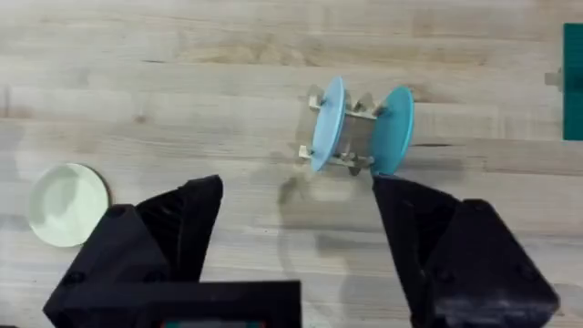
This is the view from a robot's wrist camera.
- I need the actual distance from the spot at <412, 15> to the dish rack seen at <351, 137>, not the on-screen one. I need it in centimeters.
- Close to 19.3cm.
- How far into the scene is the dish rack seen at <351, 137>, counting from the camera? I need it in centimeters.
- It's roughly 45.7cm from the lens.
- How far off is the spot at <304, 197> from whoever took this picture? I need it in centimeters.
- Roughly 45.5cm.
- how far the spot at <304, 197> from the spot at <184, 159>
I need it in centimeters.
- About 17.5cm apart.
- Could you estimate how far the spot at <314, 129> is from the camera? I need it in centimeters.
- It's 46.1cm away.
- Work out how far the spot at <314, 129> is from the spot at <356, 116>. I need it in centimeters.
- 6.0cm or so.
